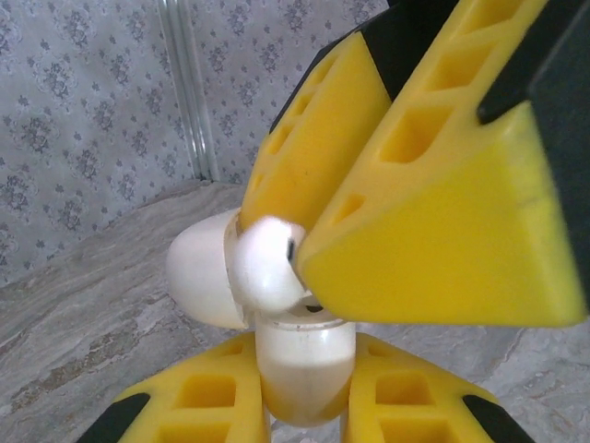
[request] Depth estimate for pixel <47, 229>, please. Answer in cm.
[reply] around 54.0 cm
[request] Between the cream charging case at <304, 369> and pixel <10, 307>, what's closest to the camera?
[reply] the cream charging case at <304, 369>
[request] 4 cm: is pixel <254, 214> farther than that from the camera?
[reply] yes
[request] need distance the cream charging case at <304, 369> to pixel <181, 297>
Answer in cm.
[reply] around 2.7 cm
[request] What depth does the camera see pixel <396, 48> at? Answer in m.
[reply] around 0.100 m
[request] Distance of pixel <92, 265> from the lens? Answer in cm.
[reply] around 50.2 cm
